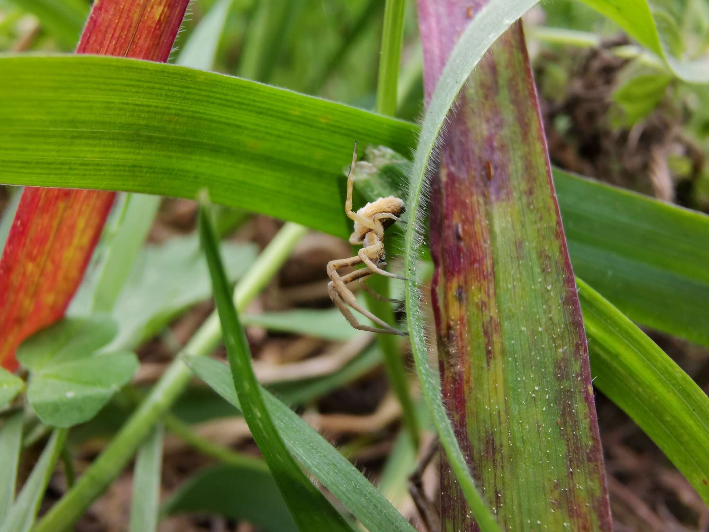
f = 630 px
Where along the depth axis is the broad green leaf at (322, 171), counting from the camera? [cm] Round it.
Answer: 4 centimeters
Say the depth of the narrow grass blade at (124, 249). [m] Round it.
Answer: 0.06 meters
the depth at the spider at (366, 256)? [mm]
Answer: 49 millimeters
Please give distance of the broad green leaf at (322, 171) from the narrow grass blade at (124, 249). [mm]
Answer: 26 millimeters
